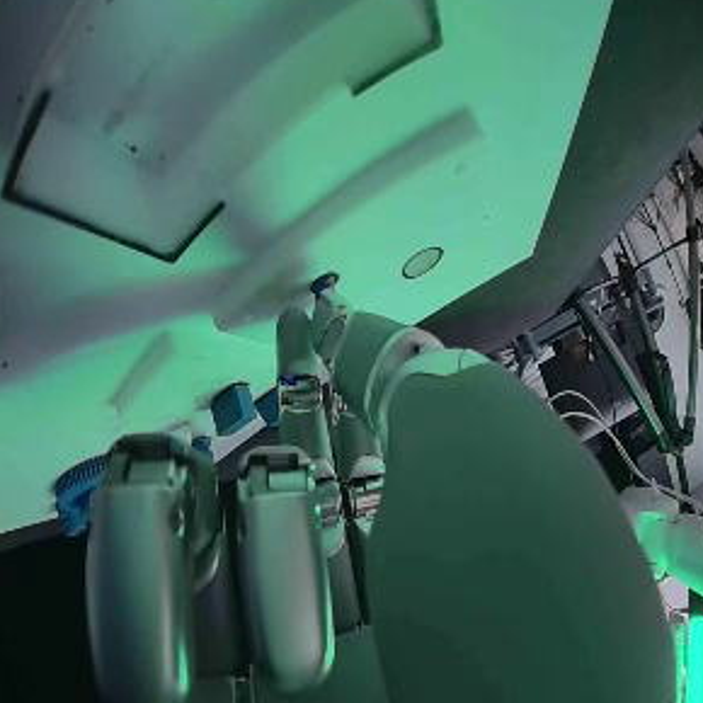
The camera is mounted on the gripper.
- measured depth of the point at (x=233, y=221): 0.096 metres.
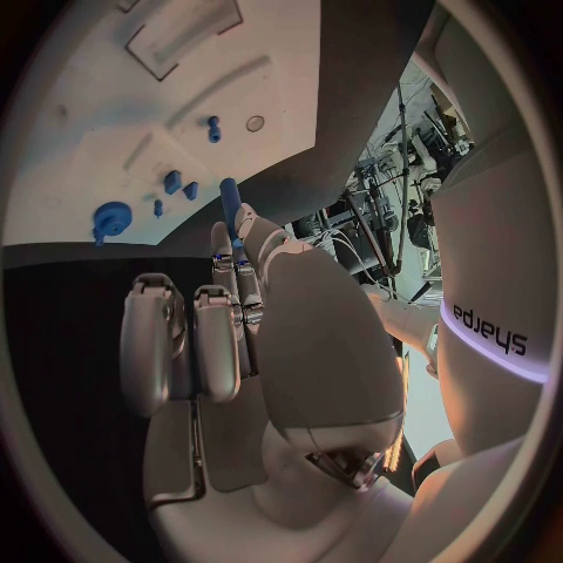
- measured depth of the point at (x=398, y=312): 0.374 metres.
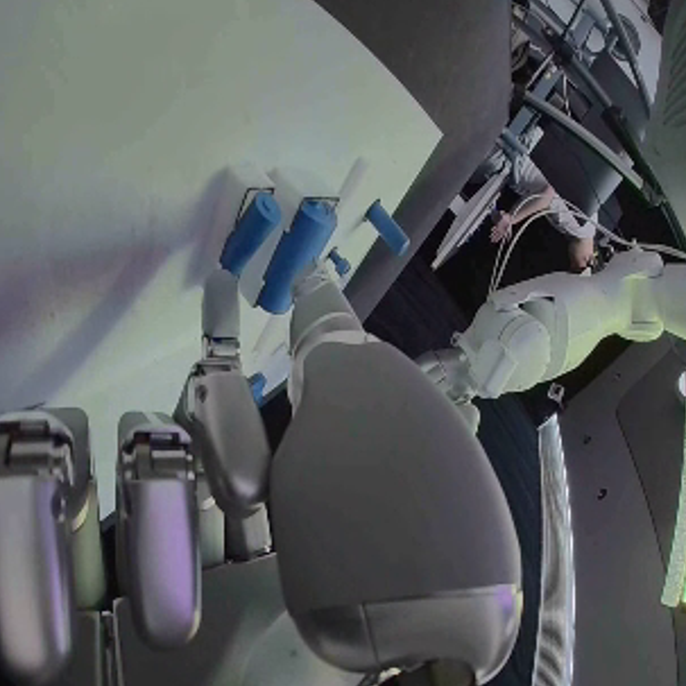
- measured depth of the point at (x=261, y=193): 0.121 metres.
